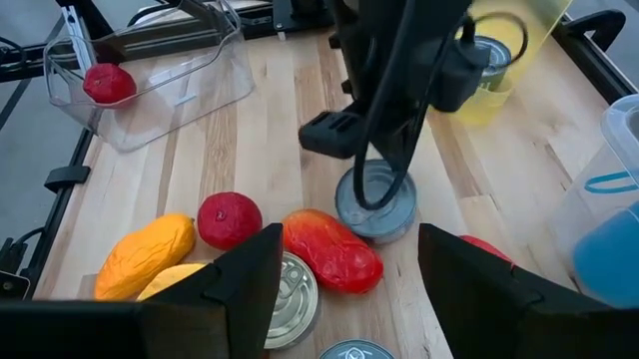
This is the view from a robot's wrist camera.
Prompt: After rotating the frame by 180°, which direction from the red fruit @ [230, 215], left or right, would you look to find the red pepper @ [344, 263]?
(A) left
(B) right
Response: A

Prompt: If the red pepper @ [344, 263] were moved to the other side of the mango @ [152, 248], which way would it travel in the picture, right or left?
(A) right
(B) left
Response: B

